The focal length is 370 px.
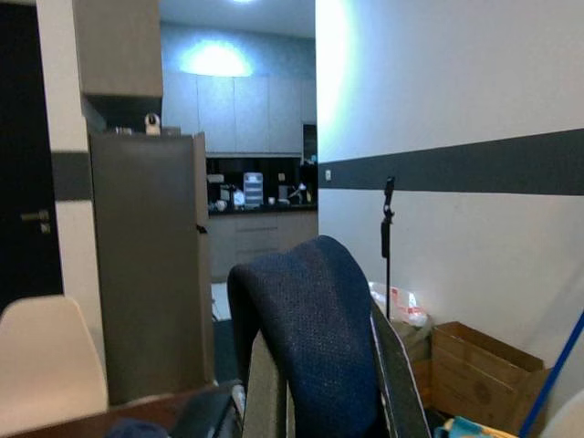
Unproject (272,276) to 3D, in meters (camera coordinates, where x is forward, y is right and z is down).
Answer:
(0.085, -0.006, 0.014)

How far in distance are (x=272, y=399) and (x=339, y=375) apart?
1.4cm

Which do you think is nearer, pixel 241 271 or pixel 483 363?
pixel 241 271

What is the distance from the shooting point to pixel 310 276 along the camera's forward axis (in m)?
0.087

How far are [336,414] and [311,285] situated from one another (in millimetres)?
27

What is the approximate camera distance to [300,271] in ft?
0.288

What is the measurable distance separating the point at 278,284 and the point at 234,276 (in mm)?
13

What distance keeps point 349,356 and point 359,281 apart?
0.80 inches

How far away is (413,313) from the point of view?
1.742 metres

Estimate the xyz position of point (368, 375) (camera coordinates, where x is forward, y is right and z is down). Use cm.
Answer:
(7.5, 1.4, 3.2)

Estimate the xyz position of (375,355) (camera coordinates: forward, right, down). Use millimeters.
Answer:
(77, 16, 29)

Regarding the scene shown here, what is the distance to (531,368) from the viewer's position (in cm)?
129.1

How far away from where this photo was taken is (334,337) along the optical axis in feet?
0.251

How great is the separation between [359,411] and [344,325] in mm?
17

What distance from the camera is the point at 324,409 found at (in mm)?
70

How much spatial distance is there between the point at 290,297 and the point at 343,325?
13 mm

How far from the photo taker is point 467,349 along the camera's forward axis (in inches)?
54.48

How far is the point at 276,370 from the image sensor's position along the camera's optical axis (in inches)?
2.86

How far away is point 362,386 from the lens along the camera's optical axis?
2.90 inches

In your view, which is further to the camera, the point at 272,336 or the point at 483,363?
the point at 483,363
